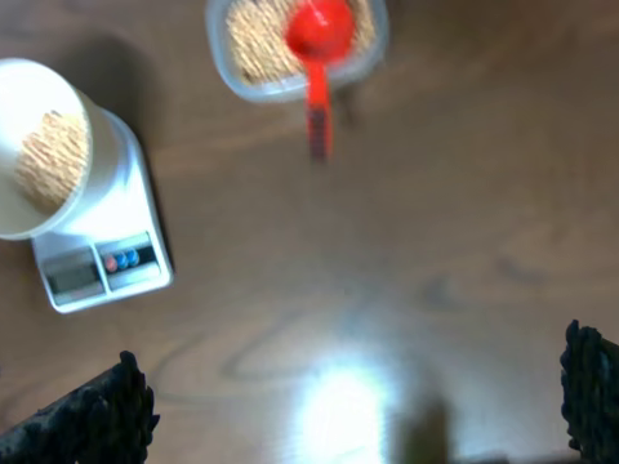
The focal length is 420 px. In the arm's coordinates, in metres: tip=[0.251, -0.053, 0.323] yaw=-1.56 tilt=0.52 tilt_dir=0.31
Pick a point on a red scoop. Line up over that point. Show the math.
Red scoop: pixel (323, 23)
Spot straight below the gripper: (395, 286)
Error right in the picture: about -0.062 m
Error up in the picture: about 0.241 m
Picture right, in the arm's axes = (cos(yaw), sin(yaw)) = (cos(-1.56), sin(-1.56)) = (0.011, -1.000)
Picture up, in the arm's axes = (-sin(yaw), cos(yaw)) = (1.000, 0.011)
Move = error right * picture right + error up * picture up = -0.062 * (0.011, -1.000) + 0.241 * (1.000, 0.011) = (0.240, 0.065) m
Target = tip + move = (0.251, -0.053) + (0.240, 0.065) = (0.491, 0.012) m
Length of the move = sqrt(0.240^2 + 0.065^2) = 0.249 m
Already lined up (within 0.02 m)? 0.249 >= 0.02, so no
